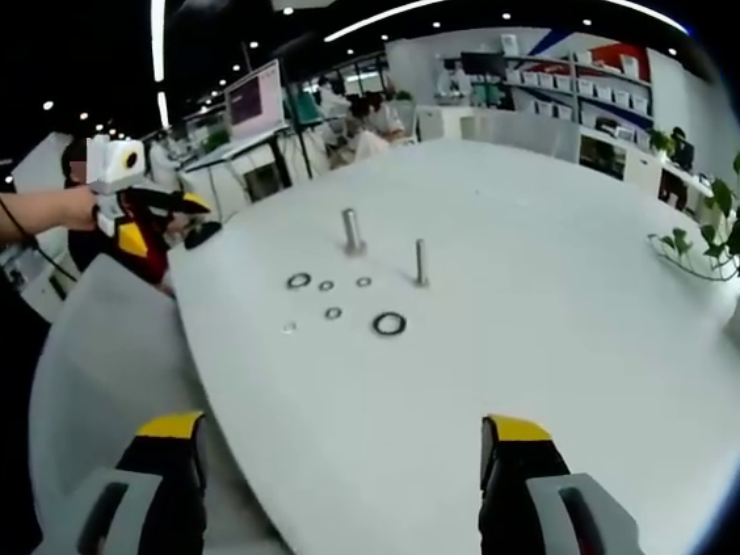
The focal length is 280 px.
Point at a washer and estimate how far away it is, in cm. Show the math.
Position in the image: (389, 323)
Edges: (371, 324), (406, 324)
Apparent size = 406 - 371 = 35 px
Real size: about 3.5 cm
Depth = focal length * real size / apparent size = 280 * 3.5 / 35 = 28.0 cm
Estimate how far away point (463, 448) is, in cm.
16.6
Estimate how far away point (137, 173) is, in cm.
30.0
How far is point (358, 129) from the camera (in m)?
2.034
